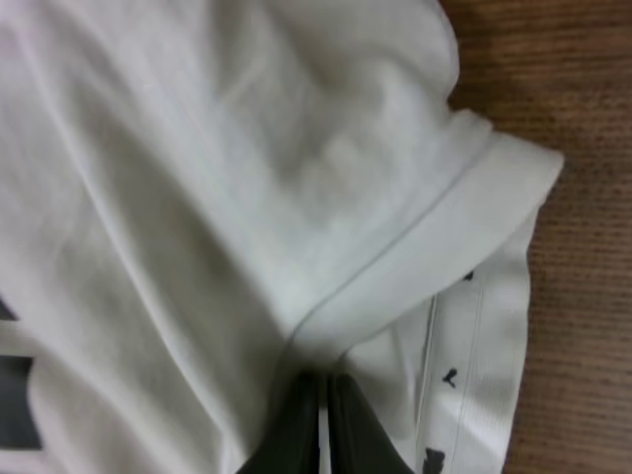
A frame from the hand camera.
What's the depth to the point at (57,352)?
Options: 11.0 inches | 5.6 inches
5.6 inches
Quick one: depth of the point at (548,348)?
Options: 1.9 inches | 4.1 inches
4.1 inches
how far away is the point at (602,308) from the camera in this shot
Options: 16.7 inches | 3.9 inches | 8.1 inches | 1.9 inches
3.9 inches
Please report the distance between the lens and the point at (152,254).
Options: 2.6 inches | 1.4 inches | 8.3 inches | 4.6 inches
4.6 inches
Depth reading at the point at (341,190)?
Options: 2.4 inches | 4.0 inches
4.0 inches
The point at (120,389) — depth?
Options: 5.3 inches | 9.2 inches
5.3 inches
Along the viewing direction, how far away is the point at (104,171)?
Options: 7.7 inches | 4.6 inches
4.6 inches
